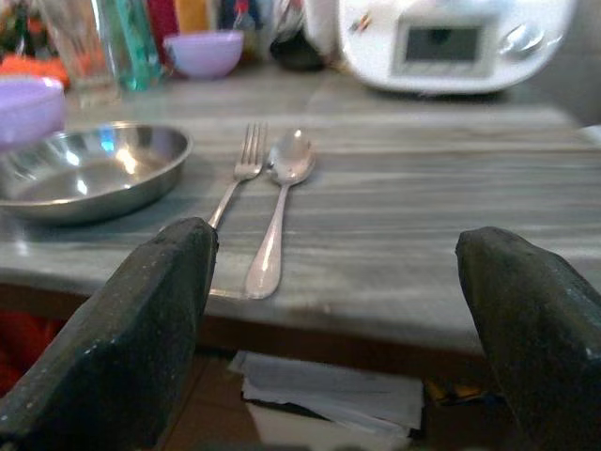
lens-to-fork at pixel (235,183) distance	12 in
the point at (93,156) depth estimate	13 in
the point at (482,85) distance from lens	18 in
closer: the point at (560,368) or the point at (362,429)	The point at (560,368)
